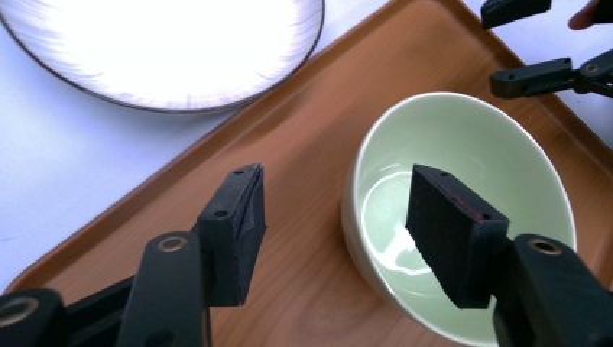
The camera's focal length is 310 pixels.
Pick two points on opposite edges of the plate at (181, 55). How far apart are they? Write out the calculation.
Physical span ≈ 14.2 cm
Edge pixels: (32, 56), (308, 56)
Span in the image = 308 − 32 = 276 px
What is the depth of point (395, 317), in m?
0.184
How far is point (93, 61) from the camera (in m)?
0.178
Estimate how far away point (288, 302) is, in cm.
17.1
